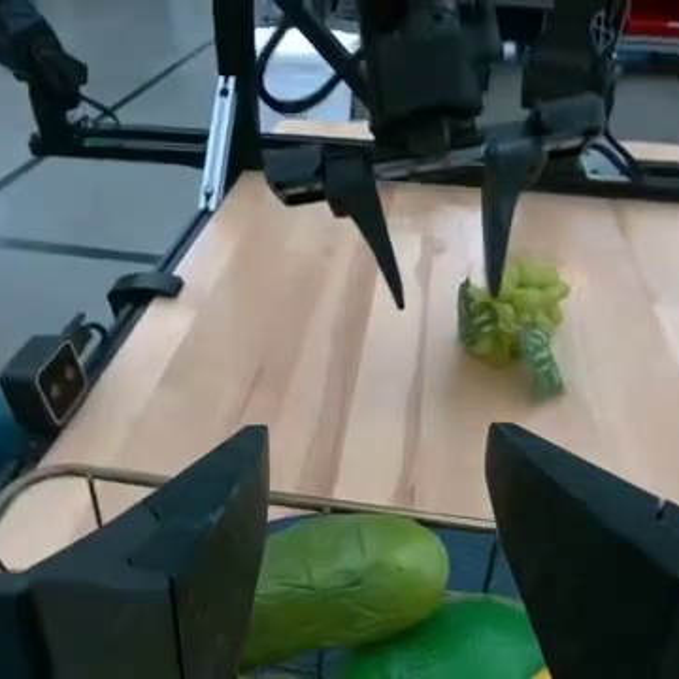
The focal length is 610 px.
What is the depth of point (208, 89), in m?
3.394
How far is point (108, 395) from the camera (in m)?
0.426
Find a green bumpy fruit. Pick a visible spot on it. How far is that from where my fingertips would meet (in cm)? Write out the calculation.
Where the fingertips would meet: pixel (377, 445), depth ~ 10.9 cm
Green bumpy fruit: pixel (355, 568), depth ~ 17.0 cm
Ahead = object depth - fingertip depth = 17.0 - 10.9 = 6.1 cm
Right of the fingertips ~ 0.0 cm
Down from the fingertips ~ 4.5 cm
Straight-line distance = sqrt(ahead**2 + right**2 + down**2) = sqrt(6.1**2 + 0.0**2 + 4.5**2) = 7.6 cm
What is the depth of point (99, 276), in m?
2.057
